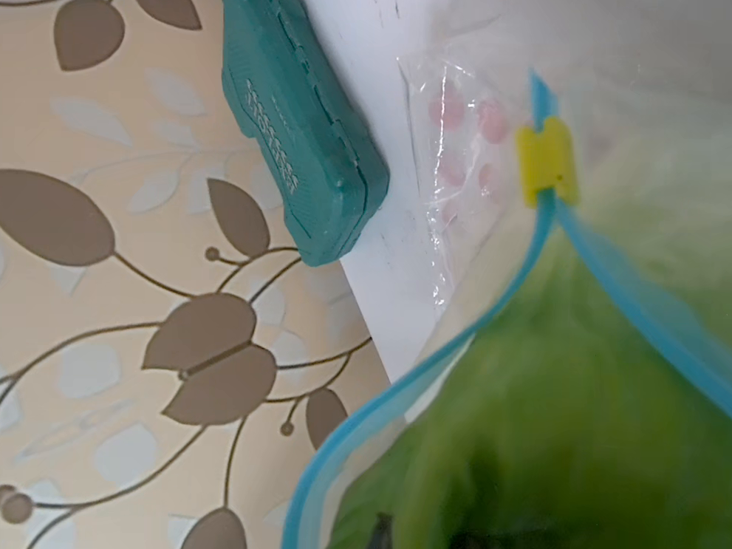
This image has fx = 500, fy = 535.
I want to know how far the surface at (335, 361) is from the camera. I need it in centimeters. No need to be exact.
72 centimeters
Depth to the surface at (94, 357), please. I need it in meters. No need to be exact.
0.62 meters
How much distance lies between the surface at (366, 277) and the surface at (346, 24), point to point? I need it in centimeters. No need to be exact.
26 centimeters
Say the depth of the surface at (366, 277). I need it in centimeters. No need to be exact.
58 centimeters
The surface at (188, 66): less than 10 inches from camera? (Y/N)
N
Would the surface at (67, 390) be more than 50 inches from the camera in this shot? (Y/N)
N
